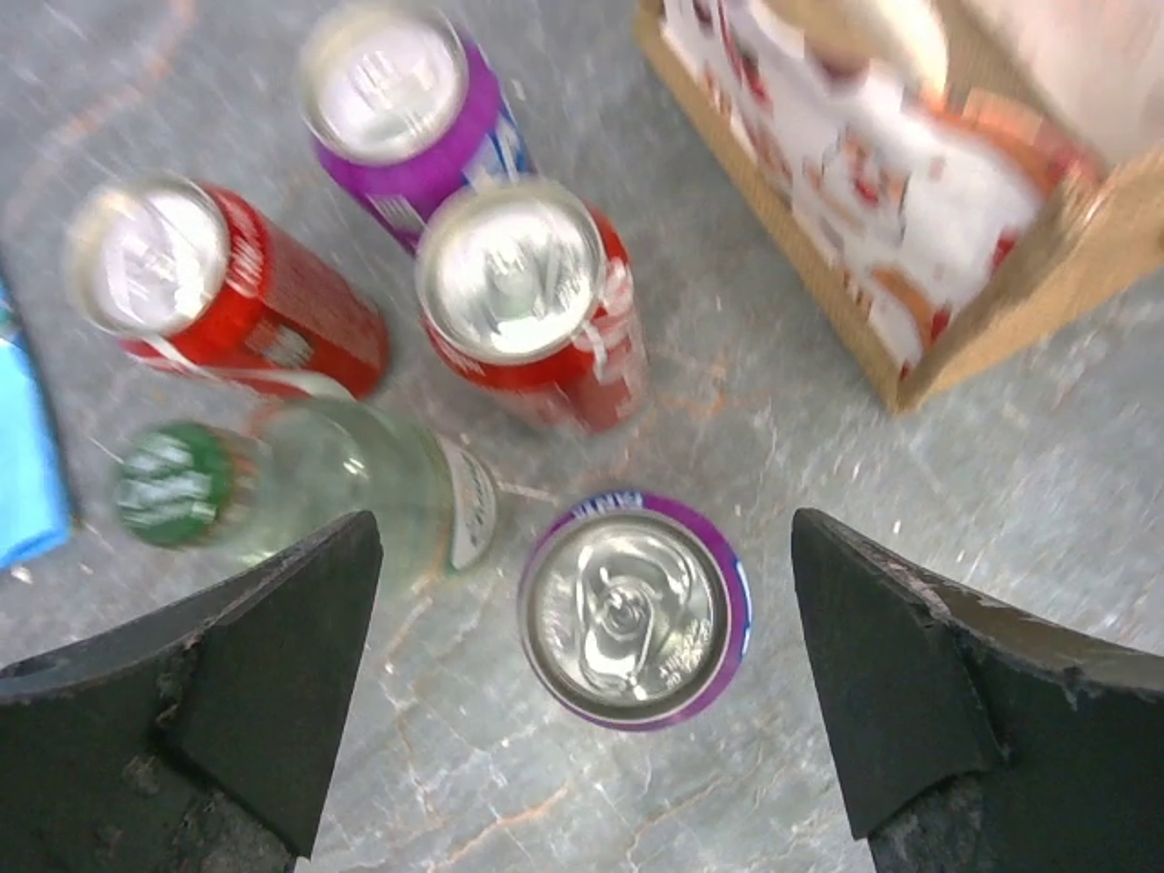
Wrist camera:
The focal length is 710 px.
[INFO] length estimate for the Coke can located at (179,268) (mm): 115
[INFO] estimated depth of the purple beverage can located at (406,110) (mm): 217
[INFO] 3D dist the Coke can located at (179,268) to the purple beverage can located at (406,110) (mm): 86
